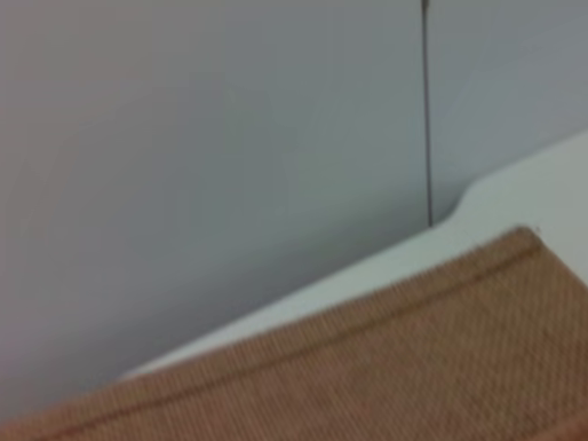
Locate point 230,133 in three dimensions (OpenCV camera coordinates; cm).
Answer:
(-2.9, -4.0, 31.8)

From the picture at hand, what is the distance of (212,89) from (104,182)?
0.062 meters

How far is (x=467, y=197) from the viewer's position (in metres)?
0.404

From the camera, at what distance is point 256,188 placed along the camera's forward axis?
13.24 inches

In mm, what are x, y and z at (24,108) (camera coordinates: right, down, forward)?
(-105, -44, 272)

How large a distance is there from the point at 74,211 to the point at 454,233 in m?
0.201

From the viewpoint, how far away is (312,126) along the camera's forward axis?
338 millimetres

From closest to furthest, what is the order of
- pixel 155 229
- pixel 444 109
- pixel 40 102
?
1. pixel 40 102
2. pixel 155 229
3. pixel 444 109

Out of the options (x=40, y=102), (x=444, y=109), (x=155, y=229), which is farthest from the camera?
(x=444, y=109)

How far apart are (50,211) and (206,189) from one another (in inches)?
2.72

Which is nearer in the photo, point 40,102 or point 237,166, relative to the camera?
point 40,102

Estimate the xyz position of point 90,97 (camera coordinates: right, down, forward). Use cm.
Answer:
(-8.2, -5.0, 28.2)

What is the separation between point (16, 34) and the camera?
10.28 inches

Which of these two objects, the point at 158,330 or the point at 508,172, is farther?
the point at 508,172

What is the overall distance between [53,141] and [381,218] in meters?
0.179

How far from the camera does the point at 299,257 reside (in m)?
0.365

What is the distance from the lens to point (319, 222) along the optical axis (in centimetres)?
36.3

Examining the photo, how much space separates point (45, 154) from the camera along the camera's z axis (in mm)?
282

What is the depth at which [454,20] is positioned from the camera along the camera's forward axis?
0.353 m

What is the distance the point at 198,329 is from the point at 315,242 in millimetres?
75

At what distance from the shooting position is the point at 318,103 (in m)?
0.334

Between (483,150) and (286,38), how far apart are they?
0.479 ft

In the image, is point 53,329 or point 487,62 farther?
point 487,62
